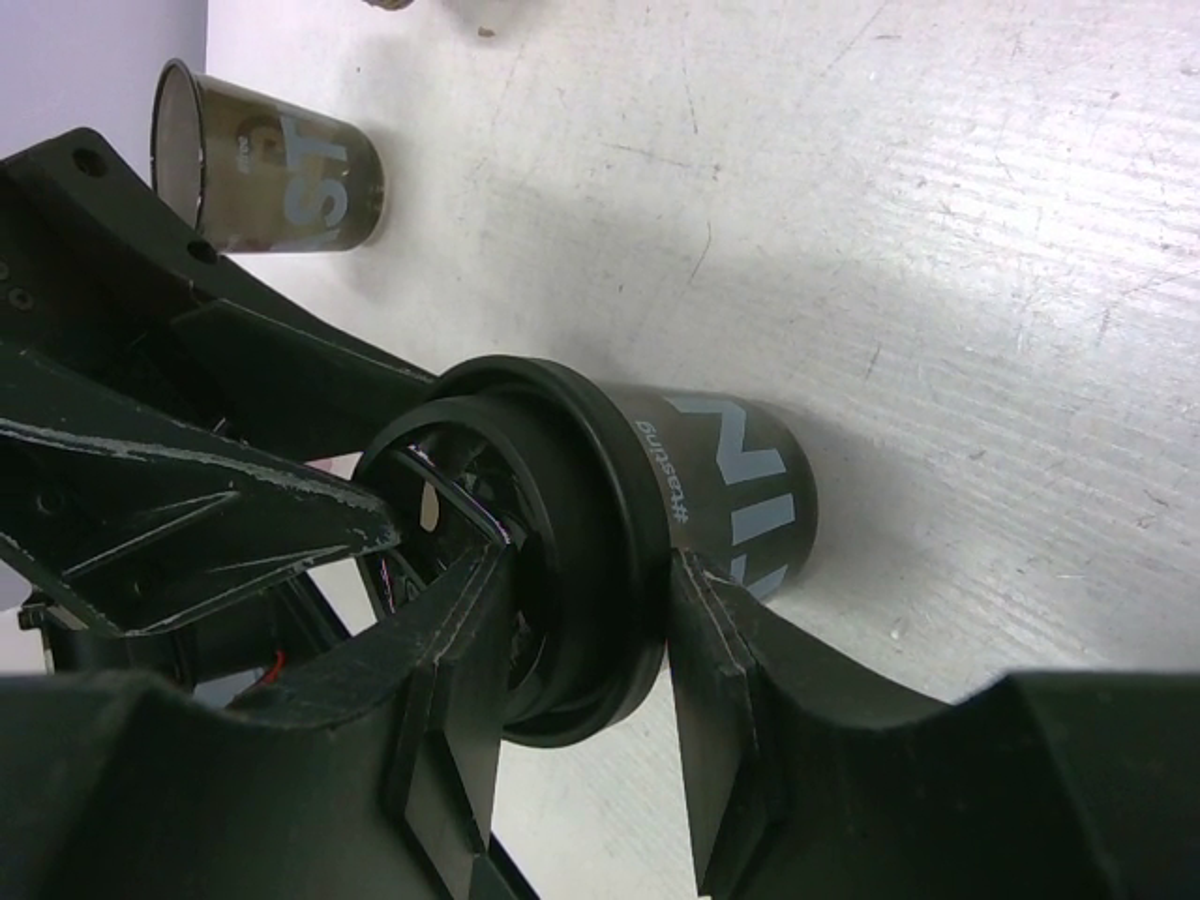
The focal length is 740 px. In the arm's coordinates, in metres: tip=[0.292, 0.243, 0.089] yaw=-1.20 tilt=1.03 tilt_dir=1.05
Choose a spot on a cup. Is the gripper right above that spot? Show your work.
Cup: at (269, 177)
Where the gripper would land: (759, 496)
Offset right in the image ≈ -0.252 m
Offset up in the image ≈ 0.114 m
Image right, in the arm's axes = (cos(yaw), sin(yaw)) = (cos(-1.20), sin(-1.20)) = (0.362, -0.932)
Image up, in the arm's axes = (-sin(yaw), cos(yaw)) = (0.932, 0.362)
Move = offset right * image right + offset up * image up = -0.252 * (0.362, -0.932) + 0.114 * (0.932, 0.362) = (0.015, 0.276) m
New position = tip + move = (0.292, 0.243) + (0.015, 0.276) = (0.307, 0.519) m
Distance to move = sqrt(0.015^2 + 0.276^2) = 0.276 m
Lined up (within 0.02 m)? 0.276 >= 0.02, so no
